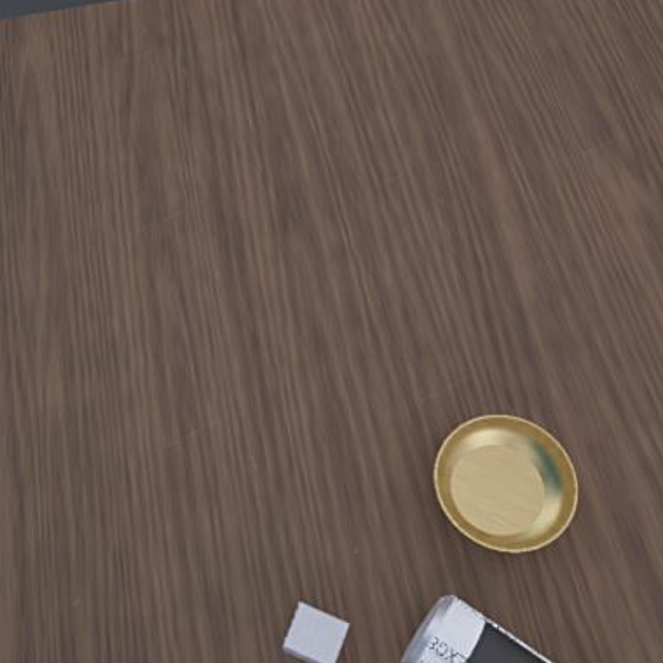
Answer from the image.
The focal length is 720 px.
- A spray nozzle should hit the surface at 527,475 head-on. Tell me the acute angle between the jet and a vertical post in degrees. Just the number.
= 1
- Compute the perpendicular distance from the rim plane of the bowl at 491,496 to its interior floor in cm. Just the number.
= 2.0
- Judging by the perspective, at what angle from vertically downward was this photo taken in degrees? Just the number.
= 27
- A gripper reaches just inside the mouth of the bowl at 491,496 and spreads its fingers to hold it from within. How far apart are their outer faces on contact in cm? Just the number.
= 8.4
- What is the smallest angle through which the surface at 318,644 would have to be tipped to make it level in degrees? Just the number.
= 0
